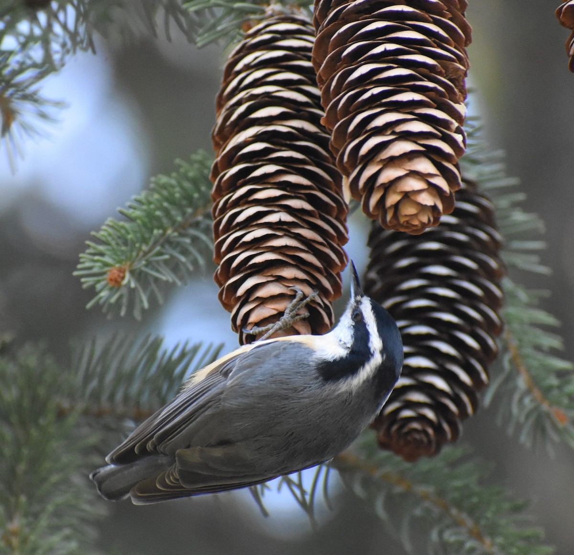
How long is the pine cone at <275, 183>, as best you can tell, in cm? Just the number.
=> 9.6
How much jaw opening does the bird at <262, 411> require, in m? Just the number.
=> 0.043
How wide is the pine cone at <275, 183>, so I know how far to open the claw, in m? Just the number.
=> 0.039
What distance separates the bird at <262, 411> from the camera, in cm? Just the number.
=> 30.0
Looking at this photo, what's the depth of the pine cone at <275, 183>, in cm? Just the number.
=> 28.9
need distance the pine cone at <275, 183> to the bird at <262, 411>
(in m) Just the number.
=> 0.071
